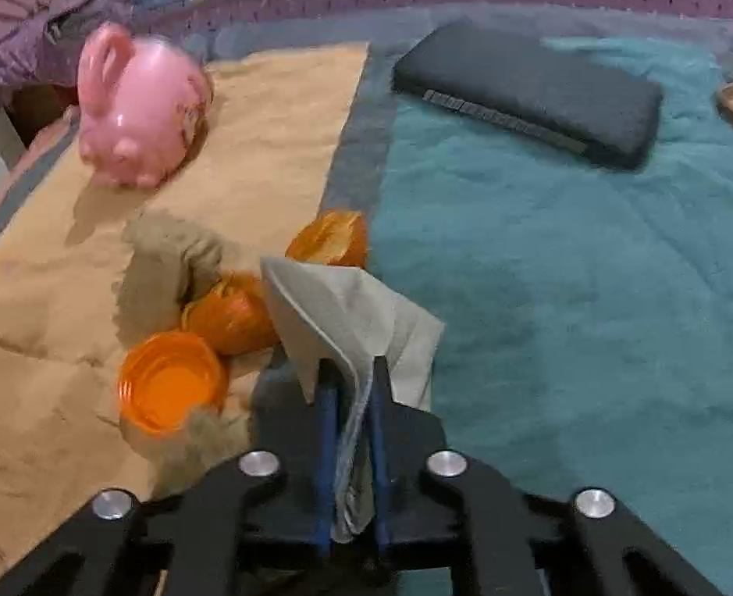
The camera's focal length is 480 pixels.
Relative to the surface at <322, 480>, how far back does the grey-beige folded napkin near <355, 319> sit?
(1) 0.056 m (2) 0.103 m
(1) 0.056 m

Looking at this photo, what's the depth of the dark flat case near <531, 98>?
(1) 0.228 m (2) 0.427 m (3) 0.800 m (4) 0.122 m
(1) 0.228 m

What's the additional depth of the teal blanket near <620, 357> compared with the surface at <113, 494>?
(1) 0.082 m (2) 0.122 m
(1) 0.082 m

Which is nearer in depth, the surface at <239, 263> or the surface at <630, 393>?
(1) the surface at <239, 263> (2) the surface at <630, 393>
(2) the surface at <630, 393>

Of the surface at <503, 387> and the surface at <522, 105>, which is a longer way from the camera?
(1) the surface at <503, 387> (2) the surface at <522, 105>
(2) the surface at <522, 105>

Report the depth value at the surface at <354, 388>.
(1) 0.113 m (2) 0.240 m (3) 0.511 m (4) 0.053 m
(1) 0.113 m

